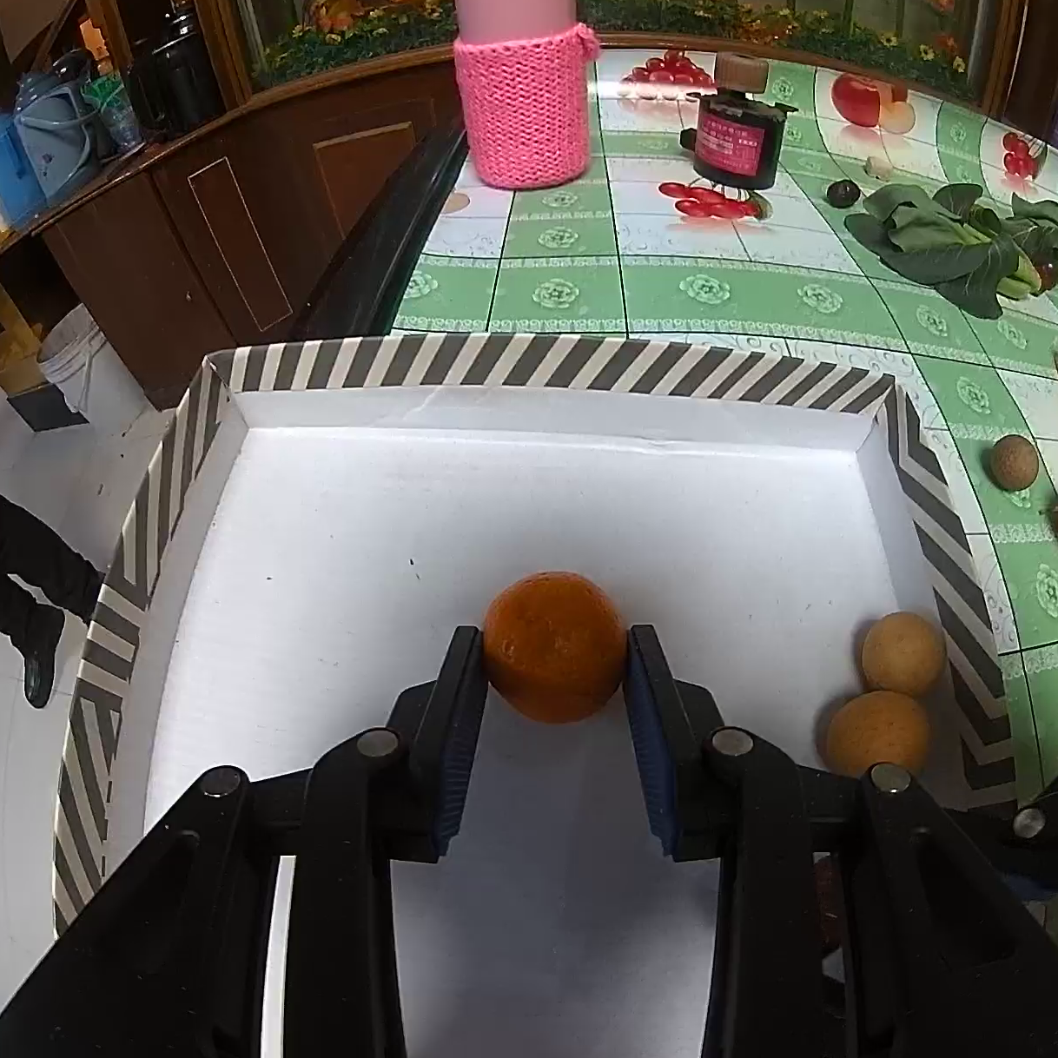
Q: The orange @ (554, 647) or the pink knitted jar @ (525, 76), which one's closer?
A: The orange
Q: Now find how far the pink knitted jar @ (525, 76) is from the orange @ (554, 647).
A: About 11.2 inches
Q: Need the closer of the brown round fruit @ (1013, 462) and the dark red-labelled jar @ (737, 141) to the camera.
A: The brown round fruit
Q: Not the length, the width: how wide is the orange @ (554, 647)?
A: About 1.2 inches
